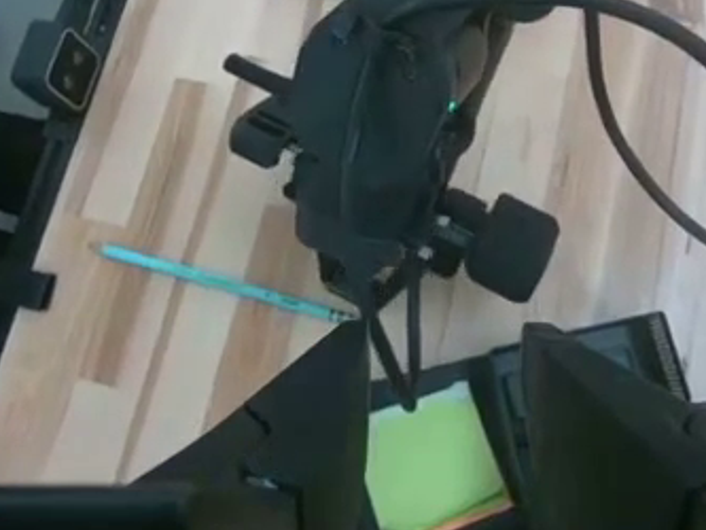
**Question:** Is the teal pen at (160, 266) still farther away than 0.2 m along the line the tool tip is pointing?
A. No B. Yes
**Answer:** B. Yes

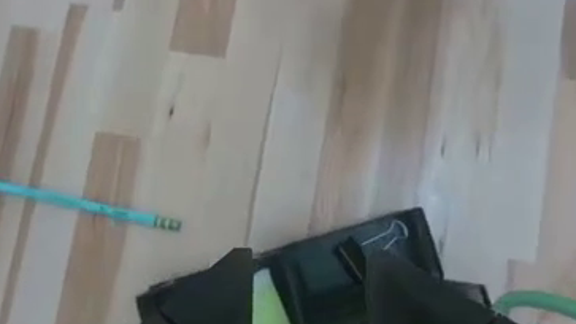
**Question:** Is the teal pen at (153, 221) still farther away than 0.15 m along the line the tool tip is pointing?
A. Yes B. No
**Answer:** A. Yes

